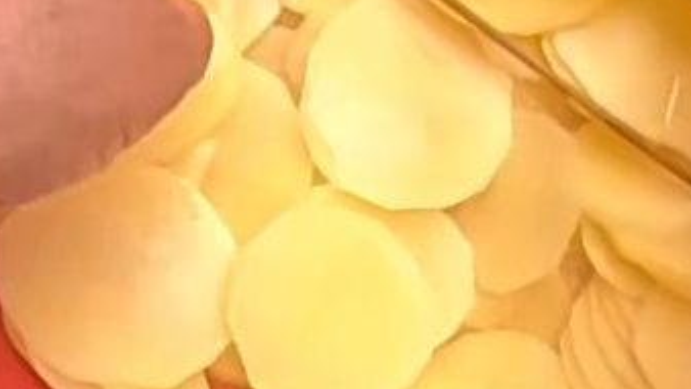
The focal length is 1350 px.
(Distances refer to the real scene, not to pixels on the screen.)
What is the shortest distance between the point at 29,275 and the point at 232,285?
5.4 centimetres

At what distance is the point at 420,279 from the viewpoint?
0.377 m

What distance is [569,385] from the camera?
38.3 cm

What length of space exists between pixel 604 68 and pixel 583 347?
0.079m

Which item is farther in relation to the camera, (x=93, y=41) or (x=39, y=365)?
(x=39, y=365)

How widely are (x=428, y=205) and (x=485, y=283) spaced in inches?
1.15

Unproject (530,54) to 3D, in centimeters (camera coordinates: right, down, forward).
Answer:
(5.1, -3.9, 37.5)

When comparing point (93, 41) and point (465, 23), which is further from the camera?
point (465, 23)

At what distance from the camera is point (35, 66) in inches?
9.54

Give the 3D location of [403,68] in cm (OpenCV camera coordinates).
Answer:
(1.6, -3.5, 38.1)

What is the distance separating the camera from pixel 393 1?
38.0 centimetres

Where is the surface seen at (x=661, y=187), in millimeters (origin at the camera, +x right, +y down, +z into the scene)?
(87, -2, 371)

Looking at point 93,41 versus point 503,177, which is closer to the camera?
point 93,41

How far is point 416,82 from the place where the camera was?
381 millimetres

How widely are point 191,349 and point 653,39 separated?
0.152 m

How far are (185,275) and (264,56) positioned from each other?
68 millimetres

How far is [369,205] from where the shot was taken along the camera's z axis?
37.4 centimetres

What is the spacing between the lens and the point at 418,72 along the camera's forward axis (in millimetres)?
381

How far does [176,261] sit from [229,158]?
3.4cm

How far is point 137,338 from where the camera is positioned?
362 mm

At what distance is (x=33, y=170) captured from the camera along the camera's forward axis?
25.1 cm
